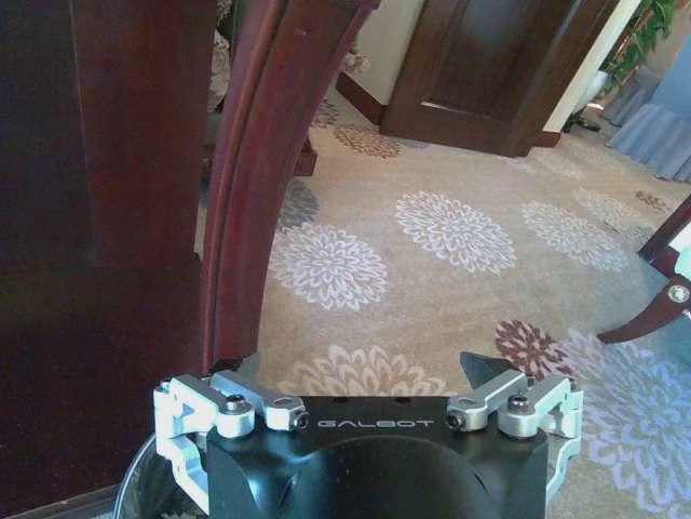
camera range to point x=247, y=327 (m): 0.5
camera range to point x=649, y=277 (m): 1.6
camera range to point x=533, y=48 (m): 1.8
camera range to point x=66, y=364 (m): 0.6
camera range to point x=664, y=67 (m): 2.9
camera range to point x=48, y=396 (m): 0.6
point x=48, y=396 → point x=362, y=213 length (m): 1.0
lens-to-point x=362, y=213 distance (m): 1.3
